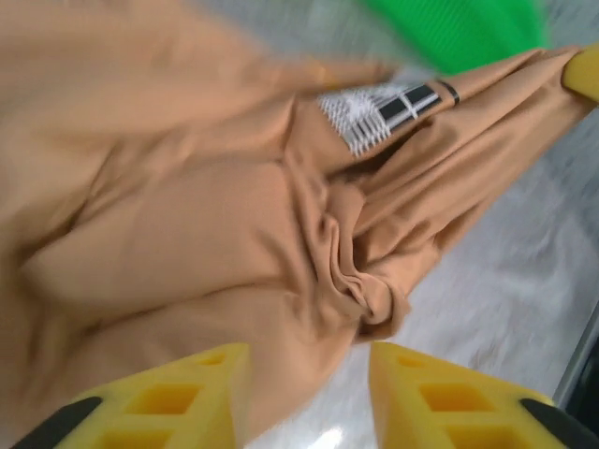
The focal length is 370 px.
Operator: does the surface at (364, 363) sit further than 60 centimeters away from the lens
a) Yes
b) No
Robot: b
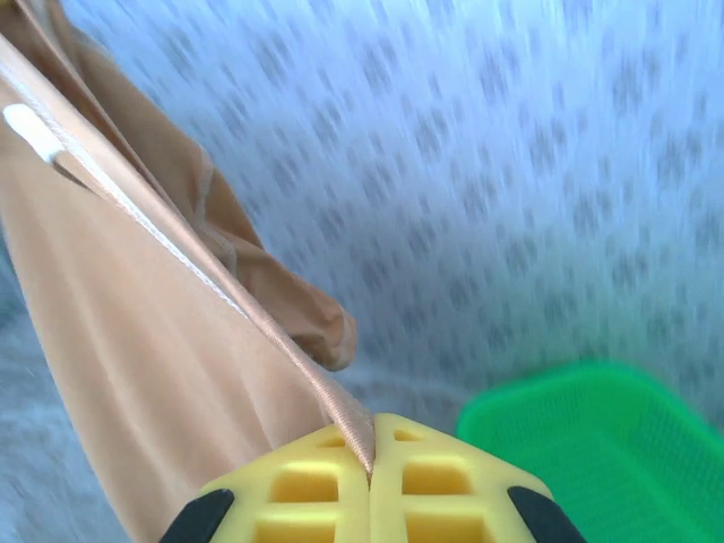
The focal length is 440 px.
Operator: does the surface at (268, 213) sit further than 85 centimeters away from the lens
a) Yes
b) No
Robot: b
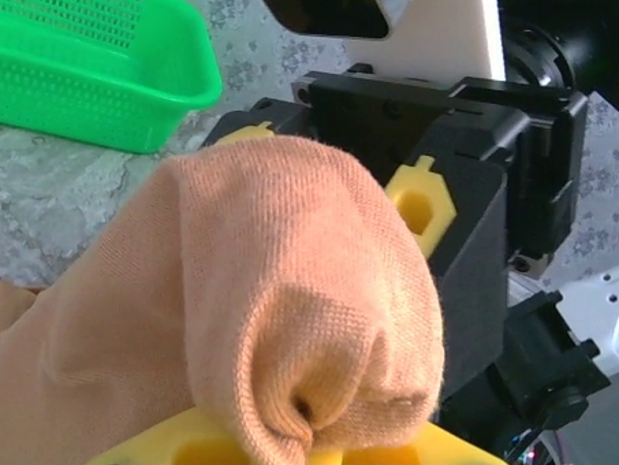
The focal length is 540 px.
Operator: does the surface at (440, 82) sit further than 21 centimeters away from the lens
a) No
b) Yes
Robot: a
